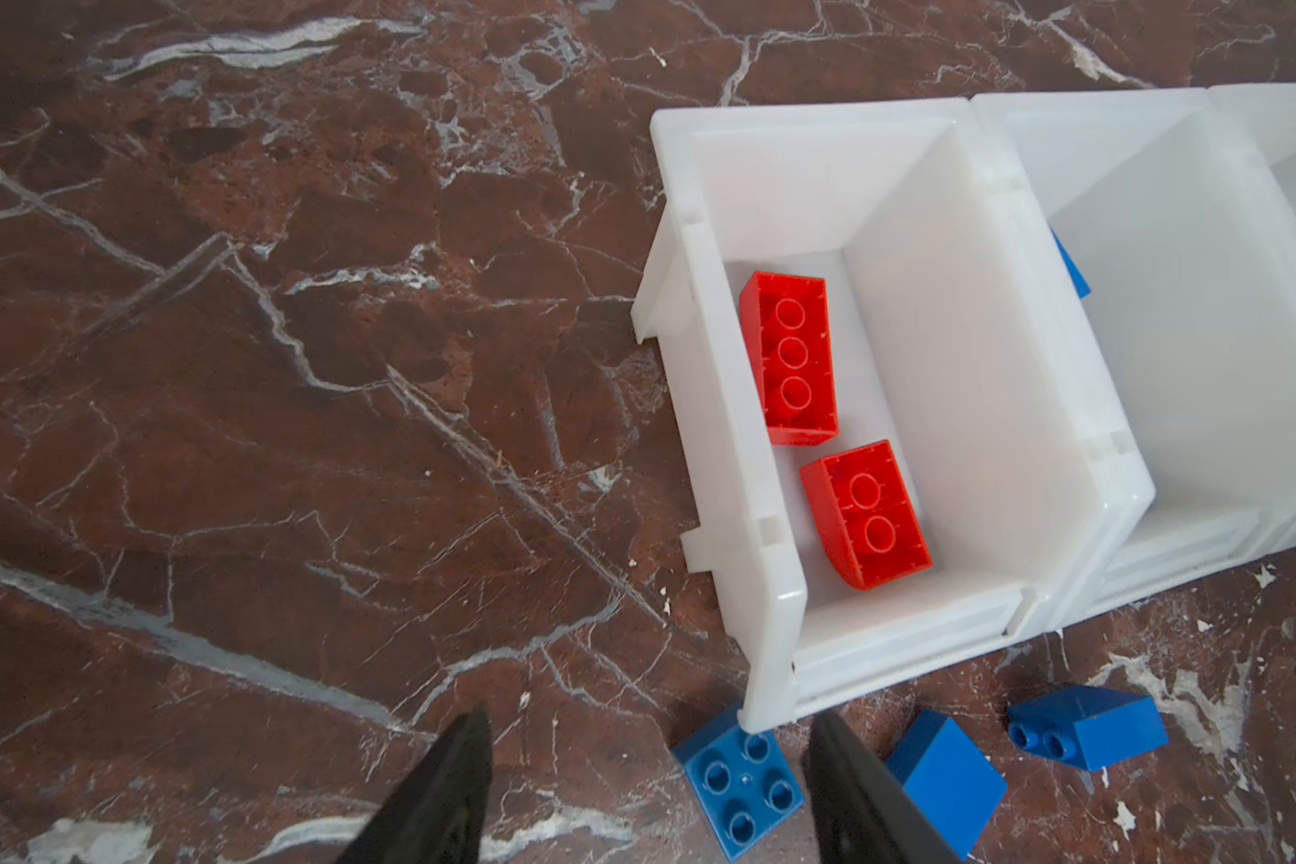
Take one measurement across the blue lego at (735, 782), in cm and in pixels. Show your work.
Actual size ≈ 3.3 cm
Edge pixels: (699, 802), (785, 756)
Apparent size = √((785 − 699)² + (802 − 756)²) = 98 px
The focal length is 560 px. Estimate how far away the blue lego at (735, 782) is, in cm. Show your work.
Distance from the camera = focal length × actual size ÷ apparent size = 560 × 3.3 ÷ 98 = 18.9 cm
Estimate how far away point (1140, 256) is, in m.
0.254
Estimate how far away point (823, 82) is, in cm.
29.8
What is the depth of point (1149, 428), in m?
0.262
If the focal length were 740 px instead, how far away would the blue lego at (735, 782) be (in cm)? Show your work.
Distance from the camera = focal length × actual size ÷ apparent size = 740 × 3.3 ÷ 98 = 24.9 cm
